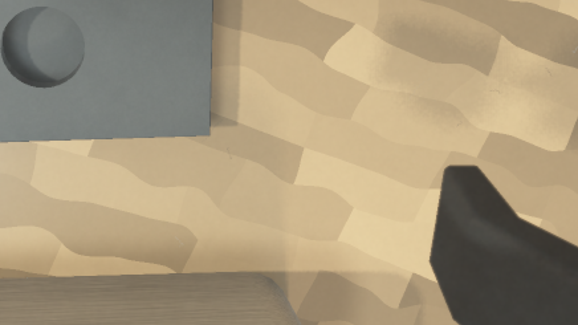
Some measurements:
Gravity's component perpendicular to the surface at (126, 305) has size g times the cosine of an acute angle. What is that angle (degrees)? Around 90°.
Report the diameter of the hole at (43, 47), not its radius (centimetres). Around 3.0 centimetres.
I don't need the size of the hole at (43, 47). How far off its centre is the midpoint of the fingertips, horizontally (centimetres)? Around 2.9 centimetres.
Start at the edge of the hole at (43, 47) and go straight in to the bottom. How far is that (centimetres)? Around 0.9 centimetres.
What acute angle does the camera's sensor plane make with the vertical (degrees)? Around 65°.
